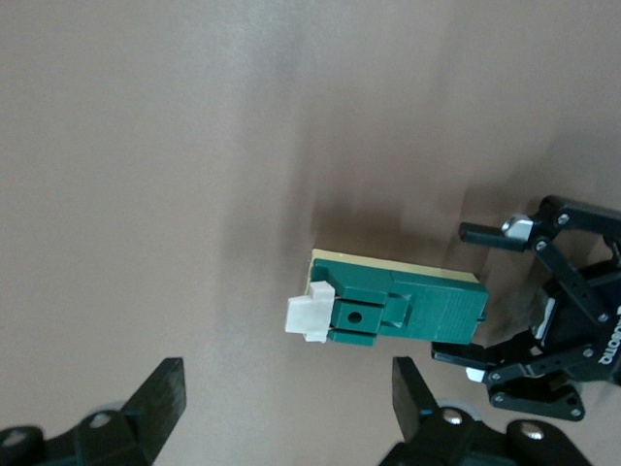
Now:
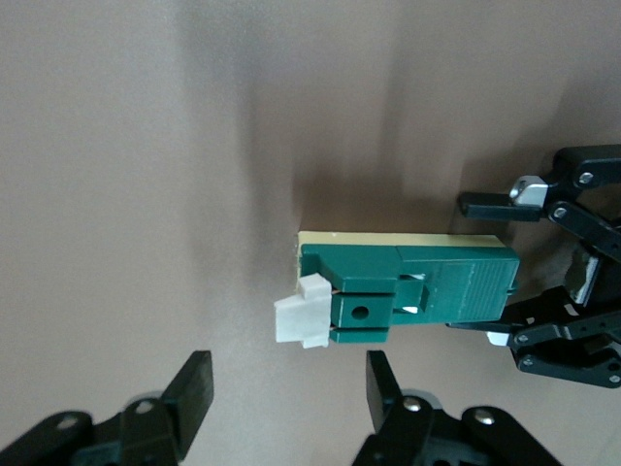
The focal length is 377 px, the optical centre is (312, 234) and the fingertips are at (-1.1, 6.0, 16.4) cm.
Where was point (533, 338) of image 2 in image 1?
[504, 376]
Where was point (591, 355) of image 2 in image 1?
[553, 392]
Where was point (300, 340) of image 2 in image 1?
[304, 333]
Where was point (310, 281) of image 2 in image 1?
[319, 285]
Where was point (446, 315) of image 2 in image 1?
[425, 333]
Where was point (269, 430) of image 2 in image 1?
[260, 426]
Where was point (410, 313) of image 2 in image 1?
[395, 326]
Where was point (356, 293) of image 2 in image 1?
[353, 301]
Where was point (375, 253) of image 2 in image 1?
[371, 273]
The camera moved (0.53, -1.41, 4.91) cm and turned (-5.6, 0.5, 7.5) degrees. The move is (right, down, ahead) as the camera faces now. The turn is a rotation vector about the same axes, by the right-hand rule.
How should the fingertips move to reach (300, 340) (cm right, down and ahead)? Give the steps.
Match in image 1: (304, 333)
Lens distortion: small
Without the rotation = (304, 333) rotated by (5.6, -0.5, -7.5) degrees = (311, 295)
Shift in y = 295 - 340 = -45 px
Pixels from centre = 295 - 234 = 61 px
Depth = (focal length * move down - pixels from centre * move ahead) / shift = (377 * (-1.41) - 61 * 4.91) / (-45) = (-531.57 - 299.51) / (-45) = -831.08 / (-45) = 18.5 cm
Right of the camera = (x - centre x) * depth / focal length = (300 - 312) * 18.5 / 377 = -0.6 cm
Down from the camera = (y - centre y) * depth / focal length = (340 - 234) * 18.5 / 377 = 5.2 cm
From the fingertips = (right, down, depth) - fingertips = (-0.6, 5.2, 18.5) - (-1.1, 6.0, 16.4) = (0.5, -0.8, 2.1) cm
Between the fingers? no
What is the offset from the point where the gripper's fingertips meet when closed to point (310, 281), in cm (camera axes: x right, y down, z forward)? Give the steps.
Match in image 1: (319, 285)
Lens distortion: small
Without the rotation = (319, 285) rotated by (5.6, -0.5, -7.5) degrees = (320, 247)
Shift in y = 247 - 281 = -34 px
Pixels from centre = 247 - 234 = 13 px
Depth = (focal length * move down - pixels from centre * move ahead) / shift = (377 * (-1.41) - 13 * 4.91) / (-34) = (-531.57 - 63.83) / (-34) = -595.4 / (-34) = 17.5 cm
Right of the camera = (x - centre x) * depth / focal length = (310 - 312) * 17.5 / 377 = -0.1 cm
Down from the camera = (y - centre y) * depth / focal length = (281 - 234) * 17.5 / 377 = 2.2 cm
From the fingertips = (right, down, depth) - fingertips = (-0.1, 2.2, 17.5) - (-1.1, 6.0, 16.4) = (1.0, -3.8, 1.1) cm
Between the fingers? no
